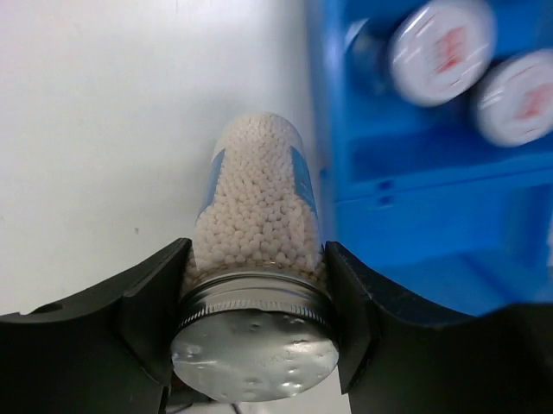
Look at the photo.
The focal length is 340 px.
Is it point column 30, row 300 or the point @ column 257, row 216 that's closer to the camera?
The point @ column 257, row 216.

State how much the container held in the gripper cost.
The photo doesn't show what the container cost, so I can't tell.

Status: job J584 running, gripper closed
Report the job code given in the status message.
J584

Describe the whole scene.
A black gripper holds a clear container with a silver metal lid, filled with small off-white pieces, over a white surface. To the right is a bright blue tray or bin with compartments. Two blurry containers with white lids and red markings sit in its upper part.

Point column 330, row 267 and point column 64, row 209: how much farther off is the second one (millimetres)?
Roughly 203 millimeters.

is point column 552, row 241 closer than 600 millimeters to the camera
Yes.

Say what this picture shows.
A black gripper is holding a silver-lidded clear container of small off-white pieces beside a blue tray that has two white-lidded containers in it.

